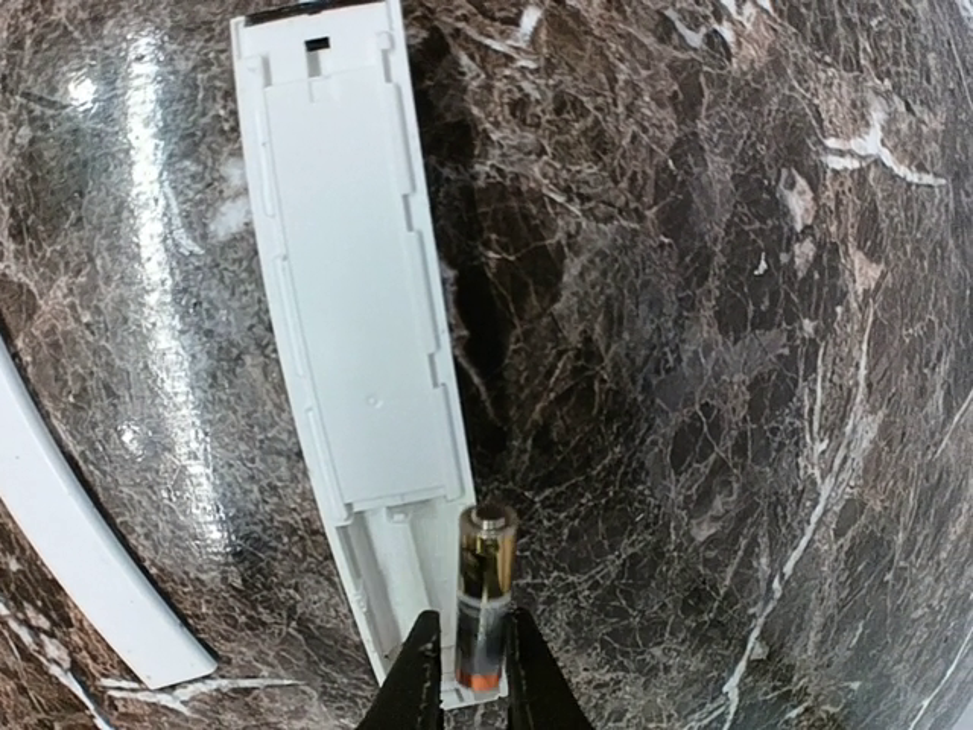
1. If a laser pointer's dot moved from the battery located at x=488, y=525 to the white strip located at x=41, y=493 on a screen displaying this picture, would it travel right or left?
left
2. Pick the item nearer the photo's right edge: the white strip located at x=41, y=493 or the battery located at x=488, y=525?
the battery
